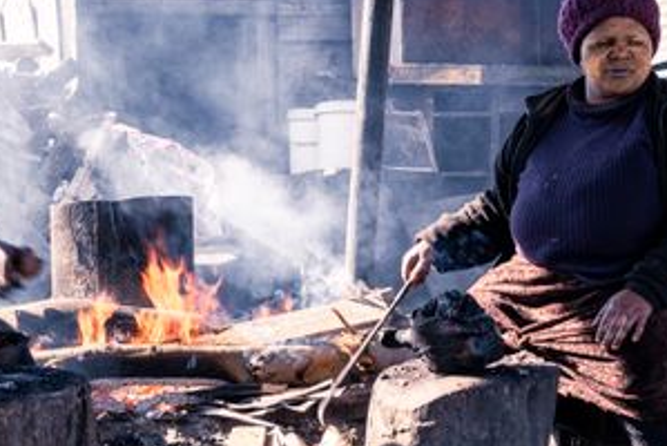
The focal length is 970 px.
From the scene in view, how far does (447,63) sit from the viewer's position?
14.6 m

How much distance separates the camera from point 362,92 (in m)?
6.85

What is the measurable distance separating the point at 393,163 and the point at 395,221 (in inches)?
47.3

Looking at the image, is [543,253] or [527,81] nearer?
[543,253]

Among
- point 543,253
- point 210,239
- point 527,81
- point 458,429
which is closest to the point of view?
point 458,429

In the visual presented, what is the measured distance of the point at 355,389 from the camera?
4978mm

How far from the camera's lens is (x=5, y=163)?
437 inches

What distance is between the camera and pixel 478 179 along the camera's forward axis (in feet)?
44.0

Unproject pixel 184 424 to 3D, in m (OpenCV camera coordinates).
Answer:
(-0.75, 1.02, 4.84)

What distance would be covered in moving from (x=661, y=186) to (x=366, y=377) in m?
2.01

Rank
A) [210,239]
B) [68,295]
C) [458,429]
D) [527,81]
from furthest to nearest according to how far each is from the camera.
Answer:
[527,81] → [210,239] → [68,295] → [458,429]

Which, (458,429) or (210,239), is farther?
(210,239)

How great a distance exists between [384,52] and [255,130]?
10222mm

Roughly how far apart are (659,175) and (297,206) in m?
8.25

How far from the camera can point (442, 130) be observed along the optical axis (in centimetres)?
1412

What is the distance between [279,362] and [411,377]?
5.15ft

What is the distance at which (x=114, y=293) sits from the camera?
6637 mm

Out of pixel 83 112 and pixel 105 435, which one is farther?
pixel 83 112

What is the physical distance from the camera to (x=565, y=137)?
4.04 meters

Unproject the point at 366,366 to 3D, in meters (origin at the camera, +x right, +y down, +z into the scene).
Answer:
(0.17, 0.76, 5.19)

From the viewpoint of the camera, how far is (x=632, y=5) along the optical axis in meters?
3.82

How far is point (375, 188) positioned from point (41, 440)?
4.19 m

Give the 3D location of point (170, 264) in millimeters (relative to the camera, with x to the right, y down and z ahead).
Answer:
(-1172, 297, 6934)
